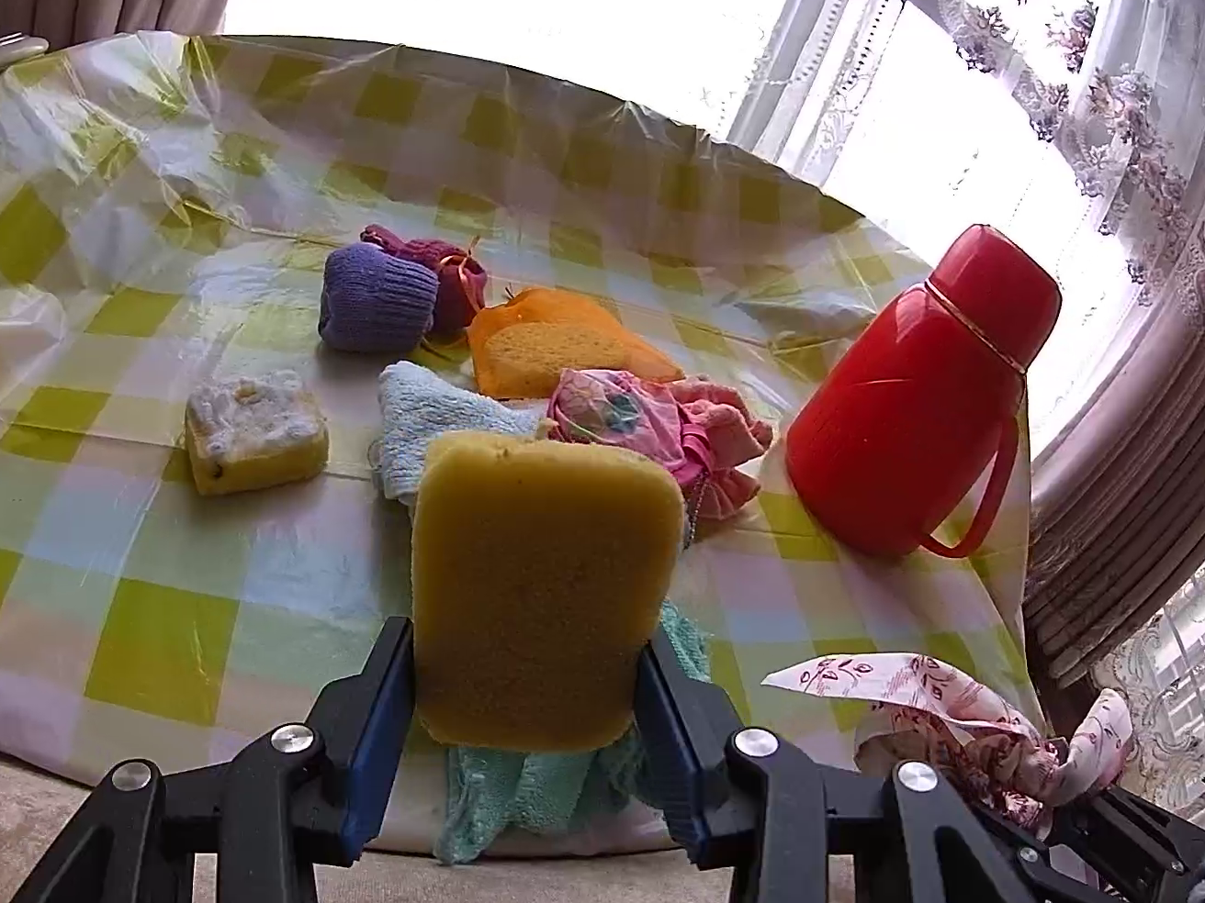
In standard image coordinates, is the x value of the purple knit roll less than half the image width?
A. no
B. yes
B.
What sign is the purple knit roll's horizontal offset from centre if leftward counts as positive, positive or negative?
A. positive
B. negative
A.
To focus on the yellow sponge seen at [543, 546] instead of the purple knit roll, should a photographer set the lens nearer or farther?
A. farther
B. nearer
B.
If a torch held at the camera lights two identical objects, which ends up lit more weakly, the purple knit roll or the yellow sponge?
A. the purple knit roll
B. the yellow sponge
A.
